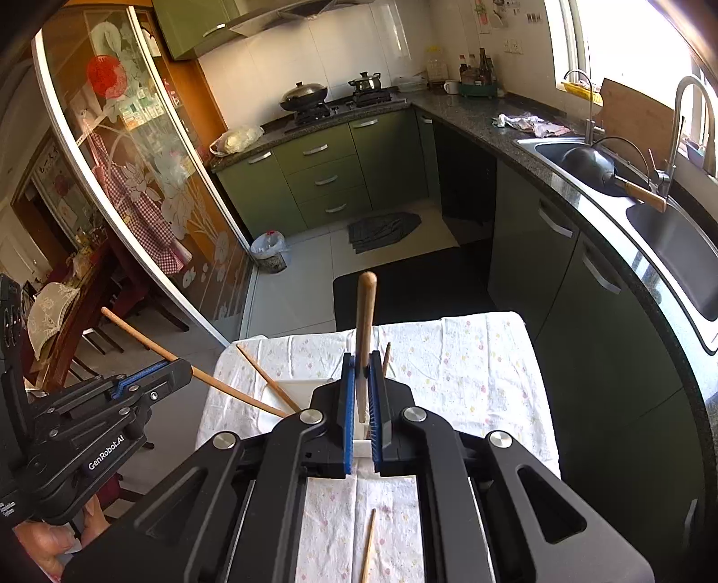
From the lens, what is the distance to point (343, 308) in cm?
148.3

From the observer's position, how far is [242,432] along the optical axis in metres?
0.404

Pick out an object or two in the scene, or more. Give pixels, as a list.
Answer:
- upright chopstick (364, 332)

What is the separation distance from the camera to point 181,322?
1.687m

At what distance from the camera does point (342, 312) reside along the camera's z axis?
146.4 centimetres

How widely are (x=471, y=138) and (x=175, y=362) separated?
3.393 ft

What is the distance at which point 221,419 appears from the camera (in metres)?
0.429

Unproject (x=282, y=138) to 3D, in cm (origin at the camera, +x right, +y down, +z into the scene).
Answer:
(-43.0, -91.4, 137.5)

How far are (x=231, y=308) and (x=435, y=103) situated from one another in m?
1.609

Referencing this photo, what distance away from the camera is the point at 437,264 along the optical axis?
1.490 meters

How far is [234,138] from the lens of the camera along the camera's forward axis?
1384 millimetres

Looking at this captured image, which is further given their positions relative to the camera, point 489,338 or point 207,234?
point 207,234

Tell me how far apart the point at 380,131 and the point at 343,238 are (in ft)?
2.544

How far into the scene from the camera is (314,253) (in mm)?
1867

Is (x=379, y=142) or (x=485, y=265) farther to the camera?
(x=379, y=142)

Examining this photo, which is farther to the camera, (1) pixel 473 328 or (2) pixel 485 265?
(2) pixel 485 265

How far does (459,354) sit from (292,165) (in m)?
1.525

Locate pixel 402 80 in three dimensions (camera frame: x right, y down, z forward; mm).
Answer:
(336, -1569, 1547)
